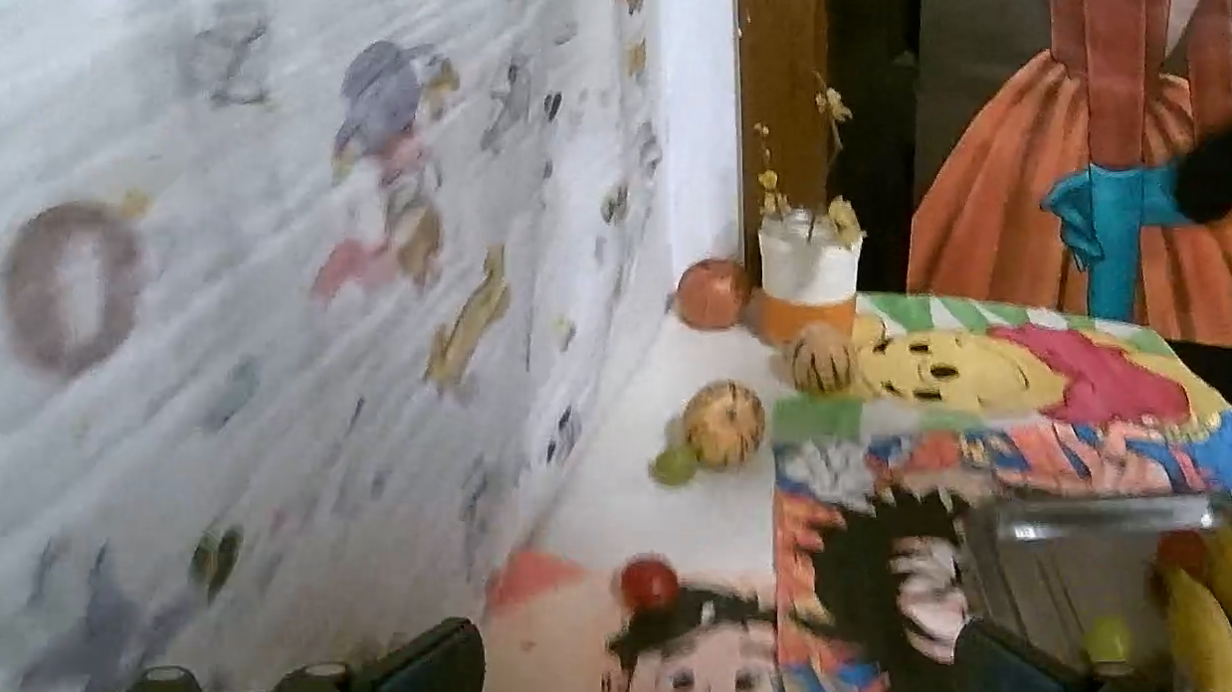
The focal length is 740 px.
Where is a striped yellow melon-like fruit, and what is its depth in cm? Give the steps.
Position in the image: (819, 356)
Edges: (821, 323), (821, 394)
Apparent size = 394 - 323 = 71 px
Actual size: about 5.2 cm
Depth = focal length * actual size / apparent size = 740 * 5.2 / 71 = 54.2 cm
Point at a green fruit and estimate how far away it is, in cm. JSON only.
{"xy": [675, 463], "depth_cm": 44.5}
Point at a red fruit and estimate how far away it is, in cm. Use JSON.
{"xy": [648, 585], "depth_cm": 34.9}
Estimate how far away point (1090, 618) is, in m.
0.337
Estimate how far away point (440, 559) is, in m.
0.262
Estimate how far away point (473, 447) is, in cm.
28.0
